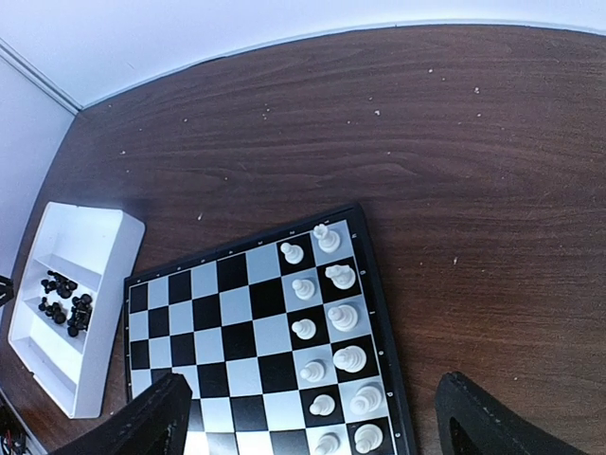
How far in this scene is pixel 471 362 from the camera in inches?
8.01

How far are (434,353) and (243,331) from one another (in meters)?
0.15

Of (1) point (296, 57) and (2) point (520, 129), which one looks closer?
(2) point (520, 129)

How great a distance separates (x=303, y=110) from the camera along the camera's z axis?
356mm

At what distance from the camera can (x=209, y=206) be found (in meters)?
0.35

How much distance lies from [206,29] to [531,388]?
61.9 centimetres

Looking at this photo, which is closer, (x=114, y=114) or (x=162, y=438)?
(x=162, y=438)

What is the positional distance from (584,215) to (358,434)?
256 millimetres

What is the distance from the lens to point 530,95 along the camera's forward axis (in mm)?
263

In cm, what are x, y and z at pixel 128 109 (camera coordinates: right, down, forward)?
(-35.1, -22.6, 53.4)

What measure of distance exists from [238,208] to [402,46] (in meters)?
0.28

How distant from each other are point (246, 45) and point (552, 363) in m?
0.57

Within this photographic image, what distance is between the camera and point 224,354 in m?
0.26

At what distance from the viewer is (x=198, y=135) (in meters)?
0.41

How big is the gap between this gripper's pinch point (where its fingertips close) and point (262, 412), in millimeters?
168

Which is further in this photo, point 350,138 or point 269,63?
point 269,63

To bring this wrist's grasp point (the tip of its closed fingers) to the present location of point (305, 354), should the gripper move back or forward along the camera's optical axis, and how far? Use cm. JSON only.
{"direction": "forward", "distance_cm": 14.1}

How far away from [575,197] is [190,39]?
589 millimetres

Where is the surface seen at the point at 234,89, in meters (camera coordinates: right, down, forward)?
(-0.104, -0.193, 0.422)

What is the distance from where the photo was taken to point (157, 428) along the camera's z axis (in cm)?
7.2

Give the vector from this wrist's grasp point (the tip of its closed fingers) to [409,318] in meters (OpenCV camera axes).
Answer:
(0.077, 0.017, 0.141)

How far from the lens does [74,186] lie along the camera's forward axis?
50.8 cm

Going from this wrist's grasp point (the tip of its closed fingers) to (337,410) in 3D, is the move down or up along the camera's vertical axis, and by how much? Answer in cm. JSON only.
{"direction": "down", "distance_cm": 8.1}

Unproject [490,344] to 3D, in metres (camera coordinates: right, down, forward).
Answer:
(0.137, 0.089, 0.203)

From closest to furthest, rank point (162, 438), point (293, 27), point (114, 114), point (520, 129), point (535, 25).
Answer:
point (162, 438) < point (520, 129) < point (535, 25) < point (293, 27) < point (114, 114)

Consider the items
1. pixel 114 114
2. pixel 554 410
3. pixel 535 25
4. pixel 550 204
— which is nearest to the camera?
pixel 554 410

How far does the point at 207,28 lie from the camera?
447 millimetres
